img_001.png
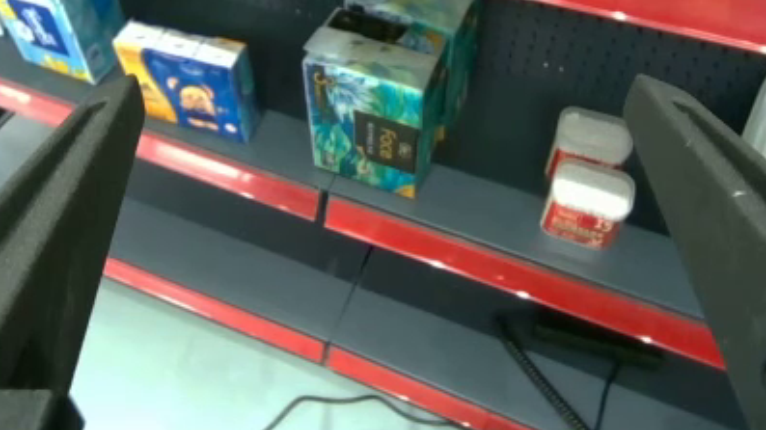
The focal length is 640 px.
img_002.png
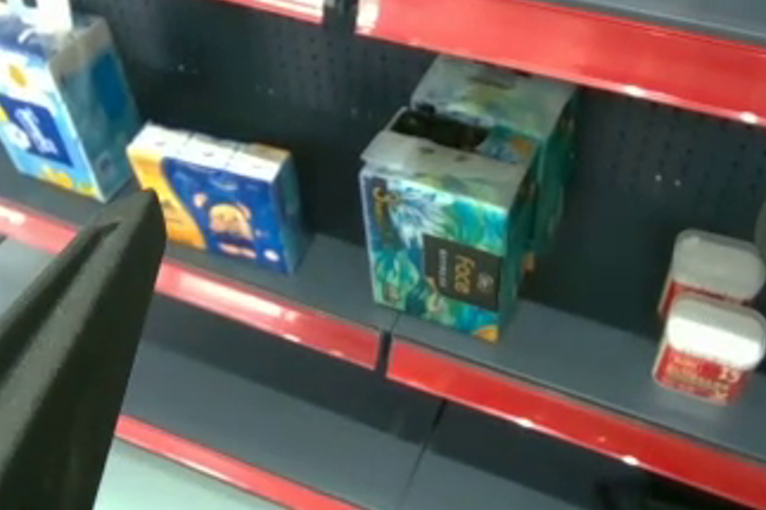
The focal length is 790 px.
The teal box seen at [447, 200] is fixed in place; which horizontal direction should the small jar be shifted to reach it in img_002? left
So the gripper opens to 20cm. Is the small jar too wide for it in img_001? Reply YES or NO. NO
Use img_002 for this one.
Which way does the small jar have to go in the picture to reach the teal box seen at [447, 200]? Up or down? up
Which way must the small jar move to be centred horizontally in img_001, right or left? left
